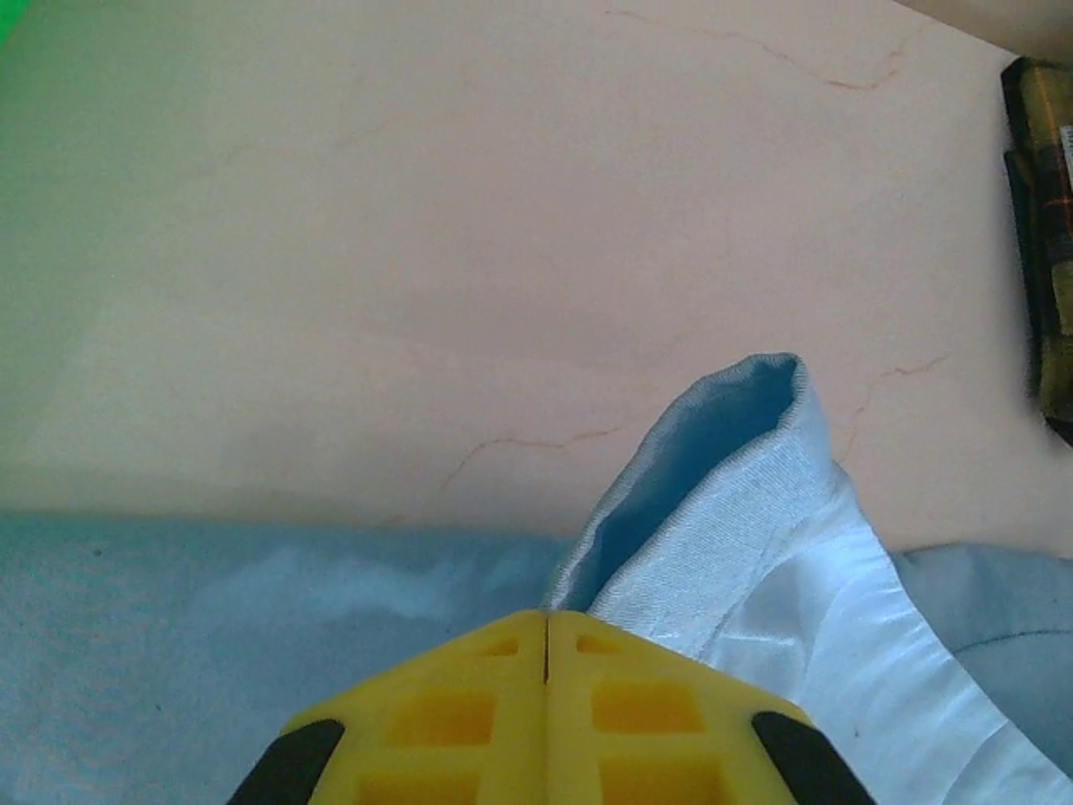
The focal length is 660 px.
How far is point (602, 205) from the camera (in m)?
0.315
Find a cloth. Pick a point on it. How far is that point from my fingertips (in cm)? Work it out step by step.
Where the fingertips would meet: at (548, 647), depth ≈ 9.4 cm
Cloth: at (1036, 88), depth ≈ 41.7 cm
Ahead = object depth - fingertip depth = 41.7 - 9.4 = 32.3 cm
Right of the fingertips ≈ 31.7 cm
Down from the fingertips ≈ -23.5 cm
Total distance = √(ahead² + right² + down²) = √(32.3² + 31.7² + (-23.5)²) = 51.0 cm
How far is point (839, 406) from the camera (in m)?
0.363
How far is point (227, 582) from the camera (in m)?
0.245
